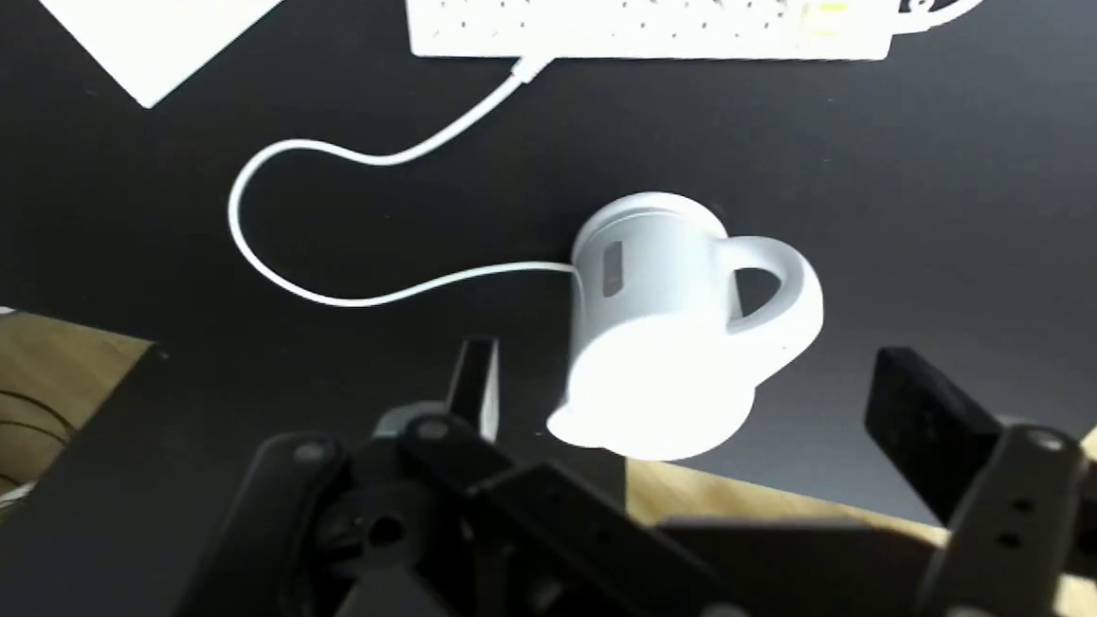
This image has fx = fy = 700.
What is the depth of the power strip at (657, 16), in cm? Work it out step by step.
Physical size ≈ 32.7 cm
Opposite edges: (408, 16), (898, 16)
Size in pixels = 898 − 408 = 490 px
Depth = focal length × physical size ÷ size in pixels = 700 × 32.7 ÷ 490 = 46.7 cm
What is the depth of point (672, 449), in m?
0.48
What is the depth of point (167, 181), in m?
0.60
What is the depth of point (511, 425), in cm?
72.8
